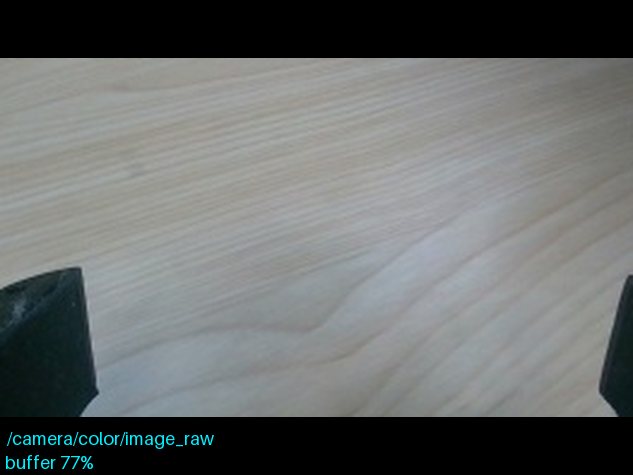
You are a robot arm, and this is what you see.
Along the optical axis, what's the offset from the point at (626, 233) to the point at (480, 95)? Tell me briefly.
The point at (480, 95) sits deeper in the scene than the point at (626, 233), by 3.0 cm.

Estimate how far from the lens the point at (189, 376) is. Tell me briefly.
The z-distance from the camera to the point at (189, 376) is 12.8 cm.

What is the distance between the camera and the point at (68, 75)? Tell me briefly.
The point at (68, 75) has a depth from the camera of 18.3 cm.

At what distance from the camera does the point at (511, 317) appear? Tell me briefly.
The camera is separated from the point at (511, 317) by 14.5 cm.

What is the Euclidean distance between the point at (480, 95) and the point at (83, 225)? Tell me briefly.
The Euclidean distance from the point at (480, 95) to the point at (83, 225) measures 14.4 cm.

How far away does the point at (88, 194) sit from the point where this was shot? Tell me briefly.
The camera is separated from the point at (88, 194) by 15.6 cm.

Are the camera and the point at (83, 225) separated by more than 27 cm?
no

